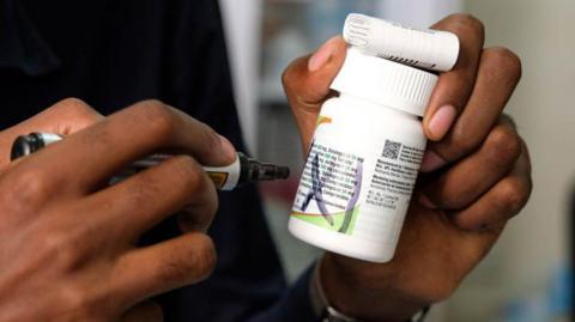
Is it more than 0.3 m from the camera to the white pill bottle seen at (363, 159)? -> Yes.
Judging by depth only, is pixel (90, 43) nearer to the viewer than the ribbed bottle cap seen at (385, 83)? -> No.
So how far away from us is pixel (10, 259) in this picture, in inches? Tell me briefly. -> The z-distance from the camera to pixel (10, 259) is 16.2 in.
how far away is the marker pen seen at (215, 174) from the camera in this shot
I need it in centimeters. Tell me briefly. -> The marker pen seen at (215, 174) has a depth from the camera of 46.0 cm.
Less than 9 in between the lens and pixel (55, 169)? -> No.
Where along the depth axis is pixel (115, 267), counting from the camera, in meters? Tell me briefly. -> Relative to the camera, pixel (115, 267) sits at a depth of 0.418 m.
